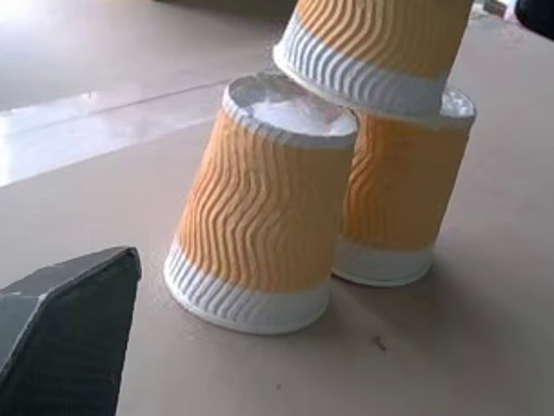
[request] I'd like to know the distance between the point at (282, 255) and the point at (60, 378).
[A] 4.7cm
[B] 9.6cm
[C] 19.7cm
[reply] C
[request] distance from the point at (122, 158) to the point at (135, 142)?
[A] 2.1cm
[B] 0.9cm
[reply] A
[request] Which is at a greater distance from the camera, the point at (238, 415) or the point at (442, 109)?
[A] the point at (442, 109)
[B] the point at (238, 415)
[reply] A
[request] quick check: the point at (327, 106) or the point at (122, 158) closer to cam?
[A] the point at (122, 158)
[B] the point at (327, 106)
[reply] B
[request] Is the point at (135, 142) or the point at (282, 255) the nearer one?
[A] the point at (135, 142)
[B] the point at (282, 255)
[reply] B
